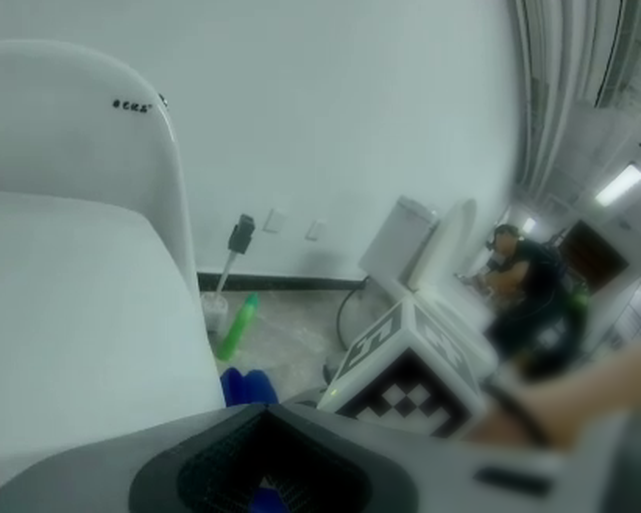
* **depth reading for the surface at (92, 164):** 0.196 meters.
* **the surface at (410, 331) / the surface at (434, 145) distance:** 1.570 meters.
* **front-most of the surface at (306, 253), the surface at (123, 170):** The surface at (123, 170).
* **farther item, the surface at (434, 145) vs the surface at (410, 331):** The surface at (434, 145).
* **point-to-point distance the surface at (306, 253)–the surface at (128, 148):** 0.964 meters.
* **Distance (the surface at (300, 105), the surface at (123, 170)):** 0.668 meters.
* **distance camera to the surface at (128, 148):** 0.221 meters.
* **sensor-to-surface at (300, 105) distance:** 0.734 meters.
